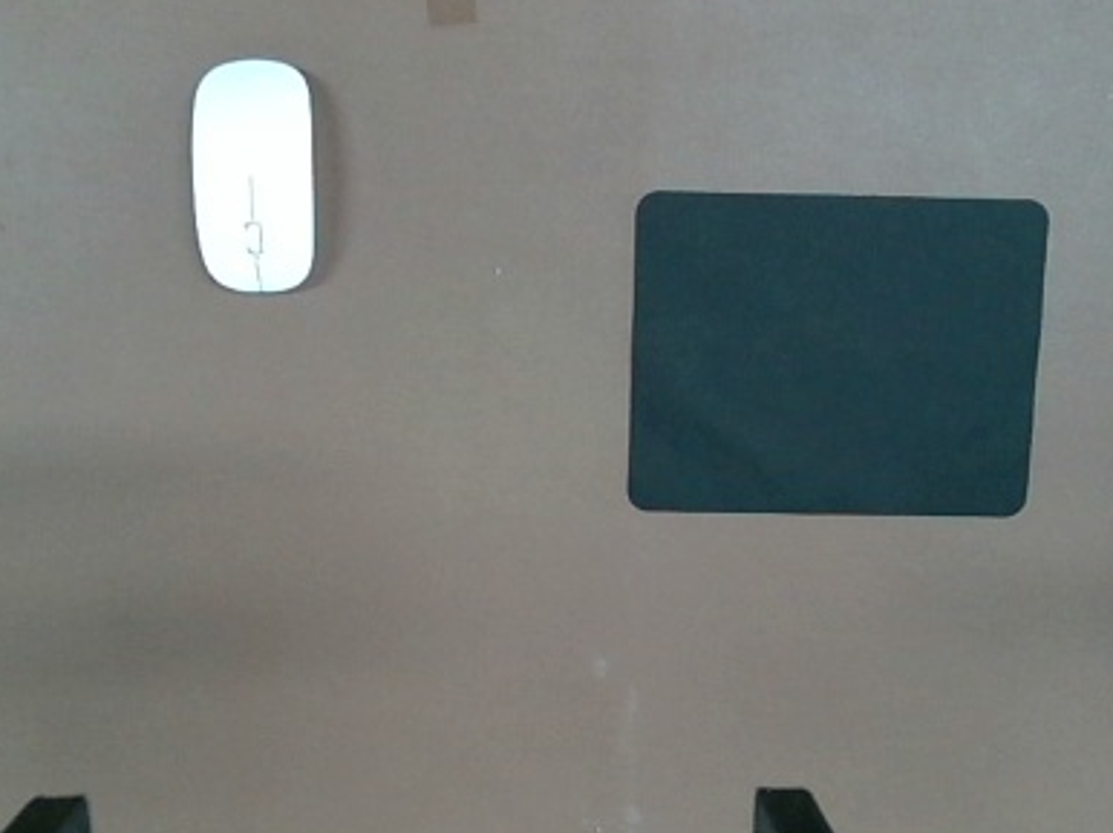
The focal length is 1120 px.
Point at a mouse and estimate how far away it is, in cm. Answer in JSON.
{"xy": [258, 180], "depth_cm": 54.6}
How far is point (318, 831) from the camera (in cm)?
60.1
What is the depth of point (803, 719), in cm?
59.2
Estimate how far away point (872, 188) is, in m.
0.553
